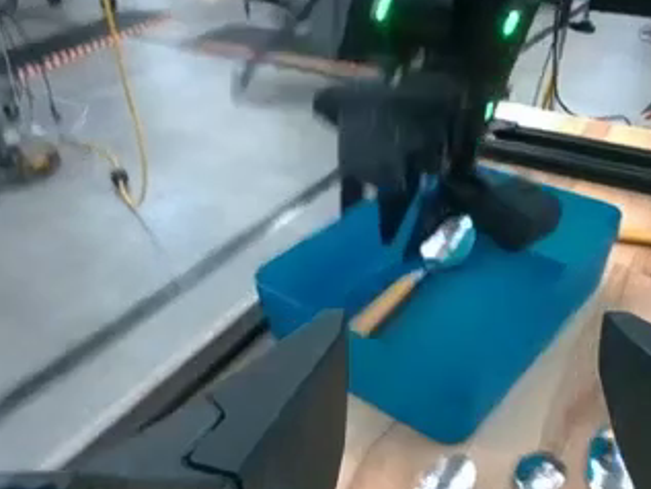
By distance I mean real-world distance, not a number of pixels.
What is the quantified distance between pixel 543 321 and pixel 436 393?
0.105 m

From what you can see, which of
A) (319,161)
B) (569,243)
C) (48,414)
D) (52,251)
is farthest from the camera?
(319,161)

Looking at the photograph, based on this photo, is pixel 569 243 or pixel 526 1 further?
pixel 569 243

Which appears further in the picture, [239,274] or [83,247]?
[83,247]

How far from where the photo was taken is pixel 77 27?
15.070 feet

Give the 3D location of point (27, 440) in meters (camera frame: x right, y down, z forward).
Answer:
(-0.669, 0.446, 1.632)

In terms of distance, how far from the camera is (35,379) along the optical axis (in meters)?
1.808

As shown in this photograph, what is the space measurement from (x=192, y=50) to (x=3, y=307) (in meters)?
2.473

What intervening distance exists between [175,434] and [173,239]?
7.623 ft

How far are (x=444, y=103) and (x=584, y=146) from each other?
0.426 meters

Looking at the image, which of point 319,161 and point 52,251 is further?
point 319,161

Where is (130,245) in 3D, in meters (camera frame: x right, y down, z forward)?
(-0.639, 0.001, 2.333)

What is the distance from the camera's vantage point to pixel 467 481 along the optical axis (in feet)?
1.261

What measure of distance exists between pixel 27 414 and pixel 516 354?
1.554 meters

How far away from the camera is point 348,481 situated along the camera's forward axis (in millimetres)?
408

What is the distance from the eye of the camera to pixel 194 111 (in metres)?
3.318

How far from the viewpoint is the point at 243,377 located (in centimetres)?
8.1

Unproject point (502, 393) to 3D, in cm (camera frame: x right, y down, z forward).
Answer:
(11.9, 10.0, 43.8)

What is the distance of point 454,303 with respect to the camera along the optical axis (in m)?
0.546

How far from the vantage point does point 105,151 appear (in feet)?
9.771

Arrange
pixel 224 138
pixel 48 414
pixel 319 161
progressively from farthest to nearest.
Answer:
pixel 224 138
pixel 319 161
pixel 48 414

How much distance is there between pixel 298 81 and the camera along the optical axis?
3.594 meters

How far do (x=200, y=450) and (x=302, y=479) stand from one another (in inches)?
0.71
